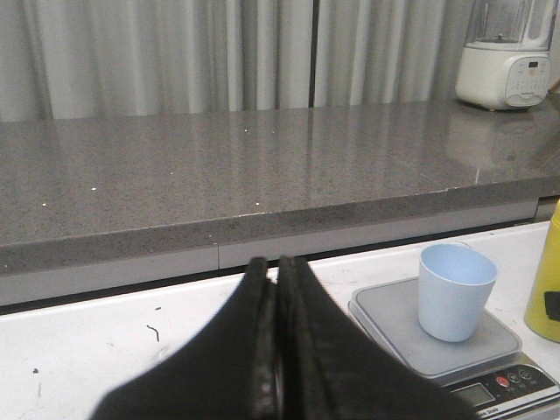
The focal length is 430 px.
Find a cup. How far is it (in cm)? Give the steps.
Location: (455, 289)
Endpoints: (457, 243), (457, 341)
Apparent size = 341 - 243 = 98 px
Actual size ≈ 10.3 cm
Depth = focal length · actual size / apparent size = 430 · 10.3 / 98 = 45.2 cm
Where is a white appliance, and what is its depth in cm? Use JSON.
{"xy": [506, 53], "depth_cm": 115.6}
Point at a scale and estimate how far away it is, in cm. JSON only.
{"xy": [394, 316], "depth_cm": 49.4}
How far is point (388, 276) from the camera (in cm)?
63.3
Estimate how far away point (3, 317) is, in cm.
54.0
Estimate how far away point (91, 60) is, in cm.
106.5
